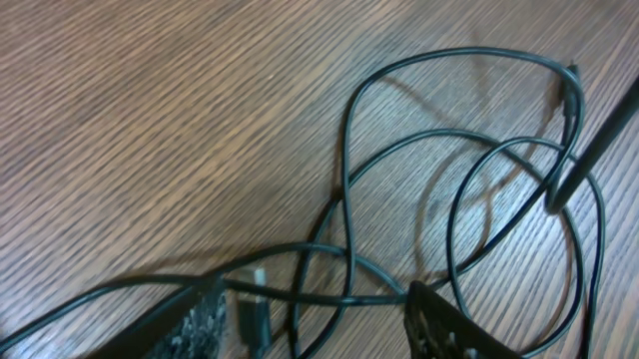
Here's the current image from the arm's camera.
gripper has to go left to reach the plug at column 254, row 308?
Yes.
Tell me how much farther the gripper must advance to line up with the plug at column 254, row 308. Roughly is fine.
2 centimetres.
